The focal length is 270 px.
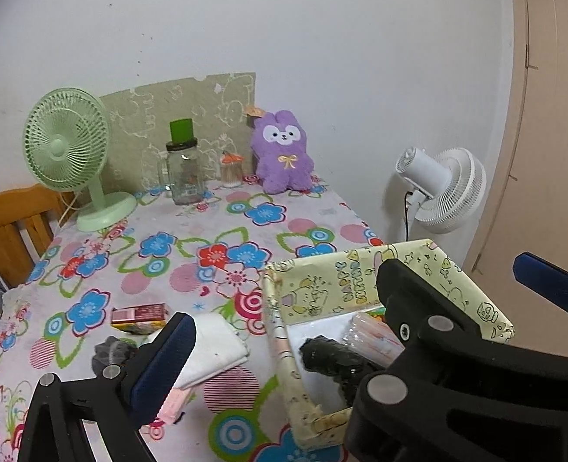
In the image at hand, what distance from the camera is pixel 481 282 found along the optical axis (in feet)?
3.537

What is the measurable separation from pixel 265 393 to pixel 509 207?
1.215 m

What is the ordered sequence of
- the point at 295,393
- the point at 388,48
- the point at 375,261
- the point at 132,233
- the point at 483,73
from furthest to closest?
the point at 483,73 → the point at 388,48 → the point at 132,233 → the point at 375,261 → the point at 295,393

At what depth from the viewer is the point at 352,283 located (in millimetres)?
274

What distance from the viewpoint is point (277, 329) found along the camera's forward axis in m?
0.184

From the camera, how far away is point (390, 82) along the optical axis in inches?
26.74

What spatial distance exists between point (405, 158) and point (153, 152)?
70.5 cm

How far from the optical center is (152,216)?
0.542 m

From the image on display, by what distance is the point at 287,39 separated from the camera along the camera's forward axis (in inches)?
22.24

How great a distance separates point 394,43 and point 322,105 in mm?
317

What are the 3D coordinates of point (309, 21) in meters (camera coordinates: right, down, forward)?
(0.053, -0.553, 0.543)

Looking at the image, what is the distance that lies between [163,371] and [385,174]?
895mm

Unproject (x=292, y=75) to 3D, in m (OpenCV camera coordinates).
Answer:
(0.014, -0.409, 0.621)

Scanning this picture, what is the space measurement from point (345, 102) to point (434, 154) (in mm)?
417

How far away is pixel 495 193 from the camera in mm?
934

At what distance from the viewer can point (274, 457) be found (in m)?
0.171

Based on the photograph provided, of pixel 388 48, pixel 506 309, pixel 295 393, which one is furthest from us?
pixel 506 309

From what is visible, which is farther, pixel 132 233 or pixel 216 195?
pixel 216 195

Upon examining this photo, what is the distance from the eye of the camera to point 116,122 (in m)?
0.558

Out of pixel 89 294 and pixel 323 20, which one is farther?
pixel 323 20

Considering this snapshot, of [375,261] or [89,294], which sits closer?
[375,261]

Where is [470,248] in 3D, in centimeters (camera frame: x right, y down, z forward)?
(95.6, 8.3, 113.6)

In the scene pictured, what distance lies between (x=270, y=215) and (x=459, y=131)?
83.1 centimetres
